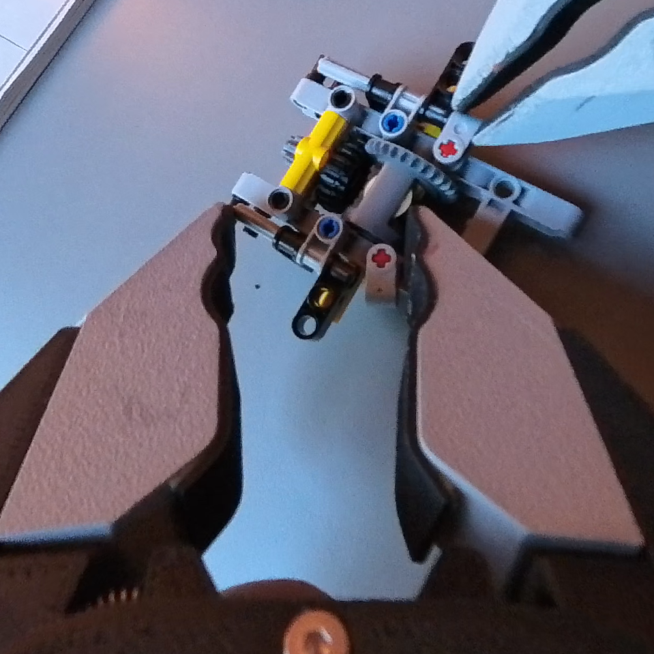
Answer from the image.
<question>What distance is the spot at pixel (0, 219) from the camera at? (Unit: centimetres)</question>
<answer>22.2 centimetres</answer>
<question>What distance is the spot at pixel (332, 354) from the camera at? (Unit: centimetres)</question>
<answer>16.1 centimetres</answer>
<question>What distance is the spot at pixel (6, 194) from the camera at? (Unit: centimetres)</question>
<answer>22.5 centimetres</answer>
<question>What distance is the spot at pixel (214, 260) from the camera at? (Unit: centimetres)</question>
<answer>10.7 centimetres</answer>
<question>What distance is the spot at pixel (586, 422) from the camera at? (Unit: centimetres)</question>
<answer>7.9 centimetres</answer>
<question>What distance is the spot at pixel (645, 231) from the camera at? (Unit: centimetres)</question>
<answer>13.7 centimetres</answer>
